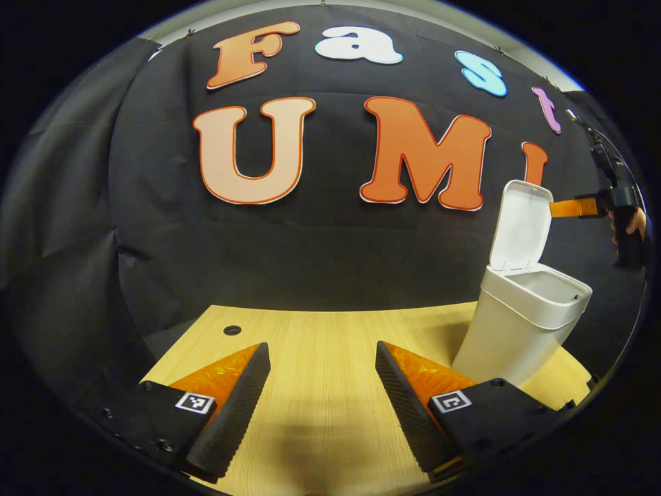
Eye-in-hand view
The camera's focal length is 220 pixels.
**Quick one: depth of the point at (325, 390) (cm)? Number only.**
34.2

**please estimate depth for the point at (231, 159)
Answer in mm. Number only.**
450

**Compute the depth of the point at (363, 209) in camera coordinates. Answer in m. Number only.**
0.501

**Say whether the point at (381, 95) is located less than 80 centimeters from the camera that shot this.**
yes

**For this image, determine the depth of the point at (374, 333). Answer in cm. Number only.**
53.3

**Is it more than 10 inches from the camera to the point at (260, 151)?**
yes

